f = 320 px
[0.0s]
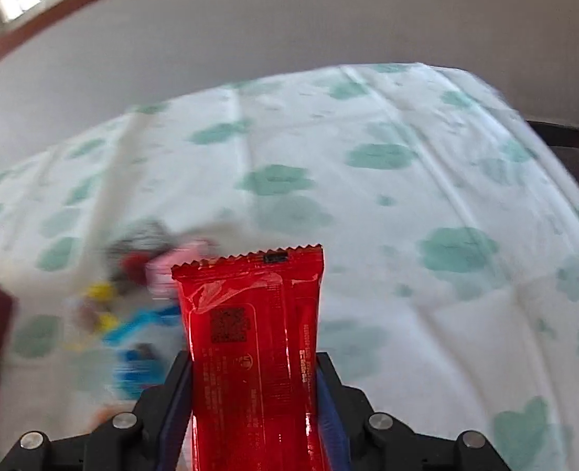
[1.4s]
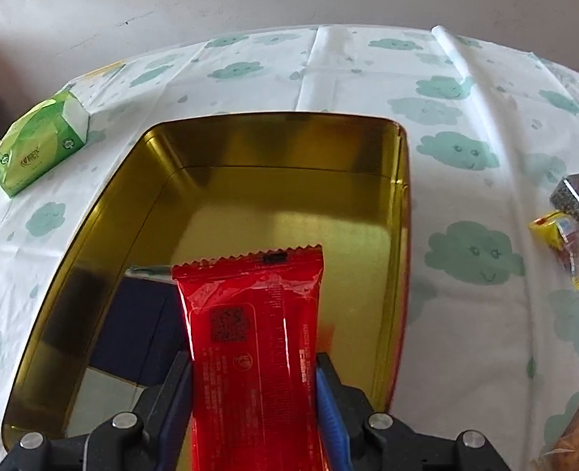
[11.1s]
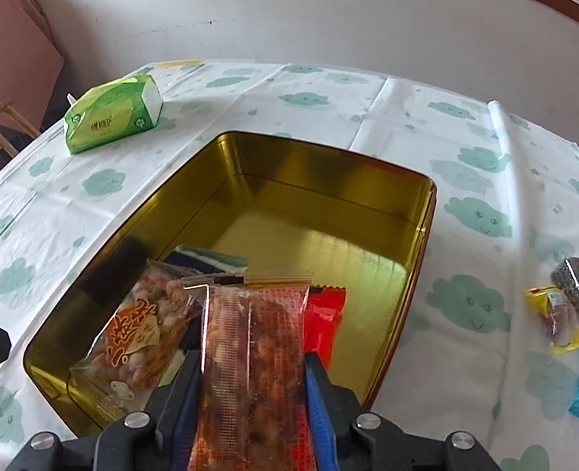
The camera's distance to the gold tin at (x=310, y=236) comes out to 23.9cm.
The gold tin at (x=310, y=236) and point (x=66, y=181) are 31.9cm apart.
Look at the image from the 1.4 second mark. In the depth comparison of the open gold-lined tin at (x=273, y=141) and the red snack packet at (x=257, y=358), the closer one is the red snack packet.
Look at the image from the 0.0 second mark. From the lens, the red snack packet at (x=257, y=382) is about 9.9cm away.
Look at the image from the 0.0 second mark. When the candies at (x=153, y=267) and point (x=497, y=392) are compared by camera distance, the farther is the candies at (x=153, y=267).
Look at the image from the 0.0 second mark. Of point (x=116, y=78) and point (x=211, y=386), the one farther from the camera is point (x=116, y=78).
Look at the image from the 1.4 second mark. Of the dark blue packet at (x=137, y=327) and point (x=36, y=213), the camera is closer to the dark blue packet at (x=137, y=327).
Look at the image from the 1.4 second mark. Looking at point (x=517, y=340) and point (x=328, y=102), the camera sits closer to point (x=517, y=340).
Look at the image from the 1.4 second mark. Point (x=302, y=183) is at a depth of 21.9cm.
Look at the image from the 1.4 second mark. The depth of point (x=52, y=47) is 106.0cm.
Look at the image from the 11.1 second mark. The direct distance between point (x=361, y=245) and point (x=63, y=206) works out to 31.3cm.
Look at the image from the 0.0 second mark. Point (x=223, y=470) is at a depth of 8.3cm.
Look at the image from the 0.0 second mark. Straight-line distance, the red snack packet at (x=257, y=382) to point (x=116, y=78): 119.3cm.
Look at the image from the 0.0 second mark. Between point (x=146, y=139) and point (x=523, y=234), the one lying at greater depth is point (x=146, y=139).
